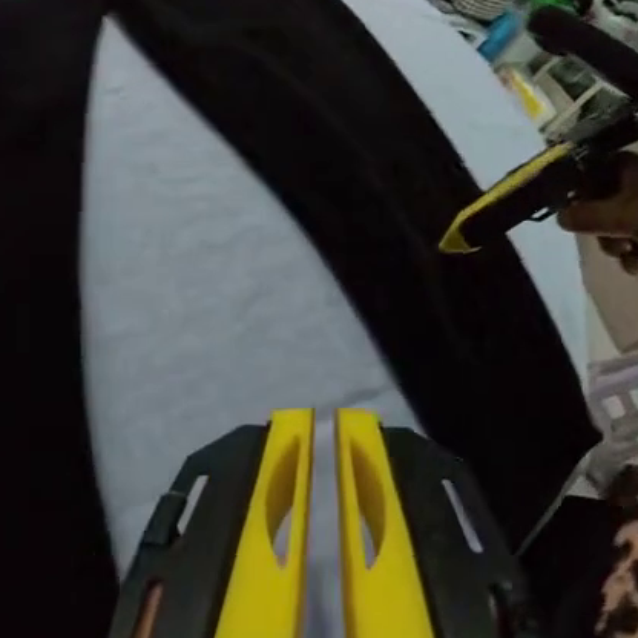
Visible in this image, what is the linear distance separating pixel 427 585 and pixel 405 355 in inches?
8.97

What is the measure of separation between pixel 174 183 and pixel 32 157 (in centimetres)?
9.5

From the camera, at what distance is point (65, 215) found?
23.5 cm

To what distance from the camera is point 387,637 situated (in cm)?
5.7

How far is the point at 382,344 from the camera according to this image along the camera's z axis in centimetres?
29.4

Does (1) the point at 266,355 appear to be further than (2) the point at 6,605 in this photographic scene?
Yes

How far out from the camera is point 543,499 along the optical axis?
0.948 ft

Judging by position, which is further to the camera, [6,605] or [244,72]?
[244,72]

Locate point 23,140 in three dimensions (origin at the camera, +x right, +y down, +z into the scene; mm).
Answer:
(-188, -126, 237)

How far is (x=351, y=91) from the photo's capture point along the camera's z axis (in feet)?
1.236

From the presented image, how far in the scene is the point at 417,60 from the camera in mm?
506

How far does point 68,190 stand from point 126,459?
169mm

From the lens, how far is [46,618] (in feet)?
0.463

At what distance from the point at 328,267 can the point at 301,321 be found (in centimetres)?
4.8

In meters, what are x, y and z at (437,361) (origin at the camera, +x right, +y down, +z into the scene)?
(0.085, 0.028, 0.300)

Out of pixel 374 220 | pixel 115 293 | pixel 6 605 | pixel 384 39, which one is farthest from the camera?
pixel 384 39

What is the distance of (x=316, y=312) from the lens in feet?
0.955

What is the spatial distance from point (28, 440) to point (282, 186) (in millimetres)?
233

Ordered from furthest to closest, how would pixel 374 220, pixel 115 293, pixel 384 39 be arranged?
1. pixel 384 39
2. pixel 374 220
3. pixel 115 293

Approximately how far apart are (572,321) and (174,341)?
1.317ft

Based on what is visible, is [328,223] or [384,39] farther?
[384,39]

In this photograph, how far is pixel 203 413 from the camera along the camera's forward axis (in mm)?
226

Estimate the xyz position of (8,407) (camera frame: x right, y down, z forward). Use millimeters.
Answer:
(-152, 35, 176)
